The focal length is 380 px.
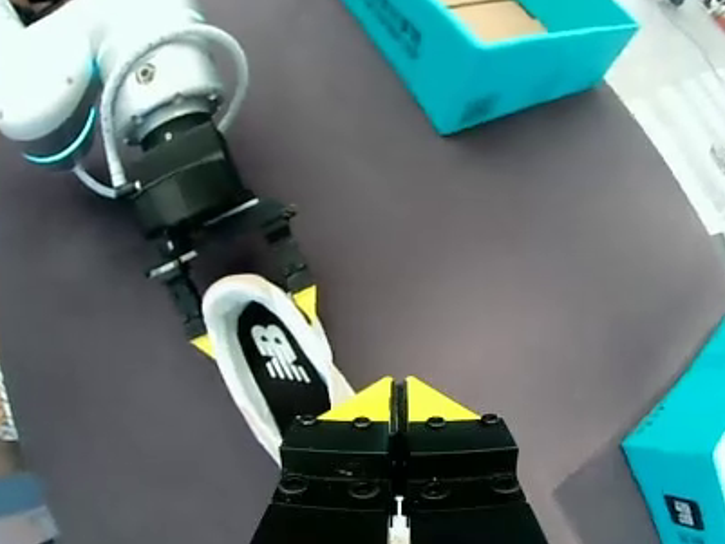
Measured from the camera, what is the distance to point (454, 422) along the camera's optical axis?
0.294ft

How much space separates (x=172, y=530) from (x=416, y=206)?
43.1cm

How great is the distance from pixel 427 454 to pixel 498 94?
1.295ft

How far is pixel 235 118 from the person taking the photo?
40.6 cm

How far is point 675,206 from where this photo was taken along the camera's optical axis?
1.335 feet

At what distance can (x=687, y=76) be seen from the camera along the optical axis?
1647 mm

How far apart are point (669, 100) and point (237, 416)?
2544 millimetres

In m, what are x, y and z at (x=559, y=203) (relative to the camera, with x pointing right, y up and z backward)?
(0.229, 0.078, -0.396)

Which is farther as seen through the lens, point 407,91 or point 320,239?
point 407,91

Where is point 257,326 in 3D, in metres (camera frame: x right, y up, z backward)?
(-0.088, -0.046, -0.308)

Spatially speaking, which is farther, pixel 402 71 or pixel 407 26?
pixel 402 71

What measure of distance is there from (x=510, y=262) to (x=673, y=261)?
259 mm

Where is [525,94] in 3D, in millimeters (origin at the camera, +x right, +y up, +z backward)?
(193, 212, -391)

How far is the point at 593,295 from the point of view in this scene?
0.368 meters

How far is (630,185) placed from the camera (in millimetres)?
410

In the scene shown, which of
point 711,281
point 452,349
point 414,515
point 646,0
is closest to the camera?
point 414,515

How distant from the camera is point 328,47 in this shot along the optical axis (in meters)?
0.442

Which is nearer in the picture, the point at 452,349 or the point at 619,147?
the point at 452,349

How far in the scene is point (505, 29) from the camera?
0.466m

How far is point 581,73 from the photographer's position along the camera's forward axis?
0.390 meters

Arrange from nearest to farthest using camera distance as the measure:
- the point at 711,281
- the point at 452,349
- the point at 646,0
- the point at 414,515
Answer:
the point at 414,515, the point at 452,349, the point at 711,281, the point at 646,0

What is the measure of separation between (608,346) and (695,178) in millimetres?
1873

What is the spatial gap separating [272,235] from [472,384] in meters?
0.226
